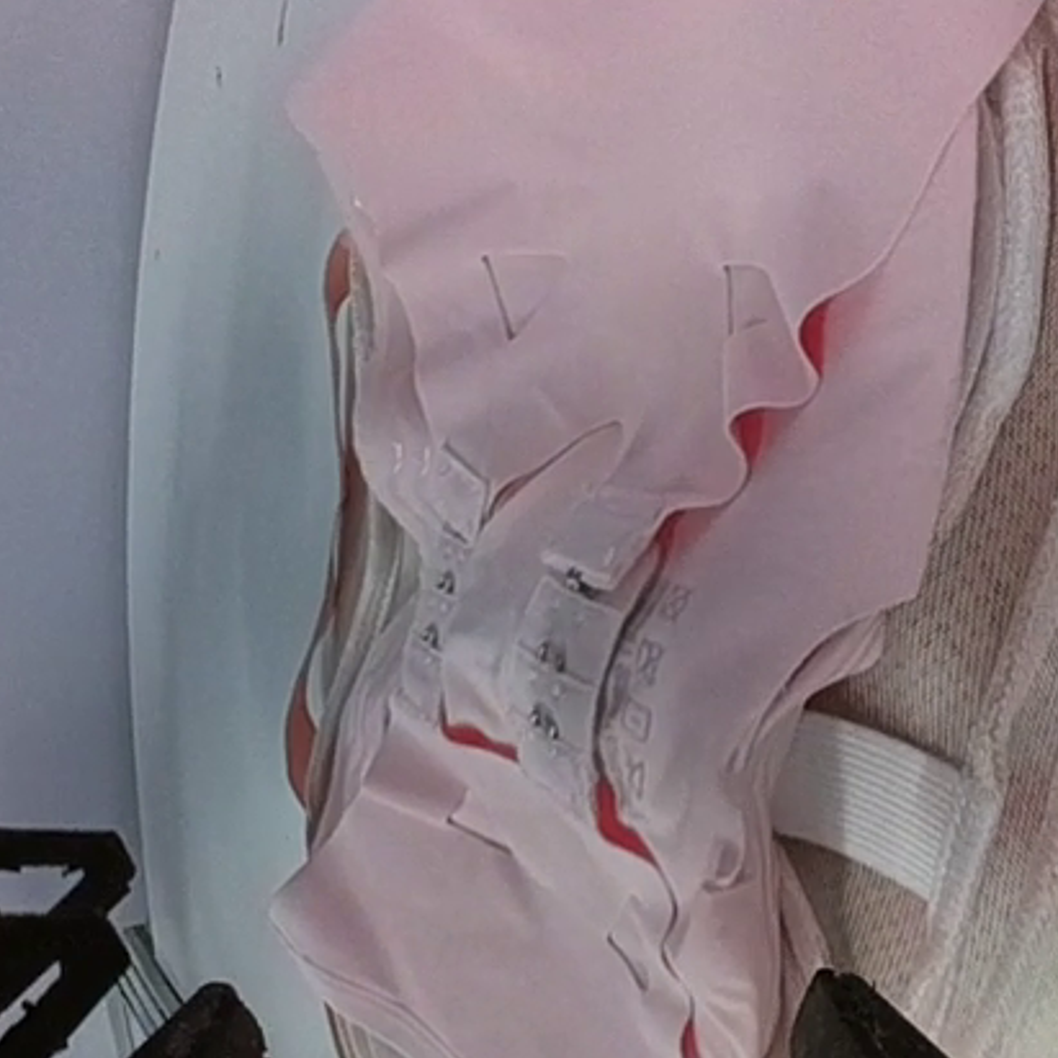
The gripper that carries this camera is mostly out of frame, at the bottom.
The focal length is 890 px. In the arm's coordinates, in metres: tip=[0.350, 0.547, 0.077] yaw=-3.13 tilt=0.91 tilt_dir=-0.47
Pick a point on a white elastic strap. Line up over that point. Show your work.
White elastic strap: at (863, 796)
Spot straight below the gripper: (713, 937)
Offset right in the picture ≈ 0.011 m
Offset up in the picture ≈ 0.018 m
Picture right, in the arm's axes = (cos(yaw), sin(yaw)) = (cos(-3.13), sin(-3.13)) = (-1.000, -0.012)
Picture up, in the arm's axes = (-sin(yaw), cos(yaw)) = (0.012, -1.000)
Move = offset right * picture right + offset up * picture up = 0.011 * (-1.000, -0.012) + 0.018 * (0.012, -1.000) = (-0.011, -0.018) m
New position = tip + move = (0.350, 0.547) + (-0.011, -0.018) = (0.339, 0.529) m
Distance to move = sqrt((-0.011)^2 + (-0.018)^2) = 0.021 m
Lined up before the move (within 0.02 m)? 0.021 >= 0.02, so no
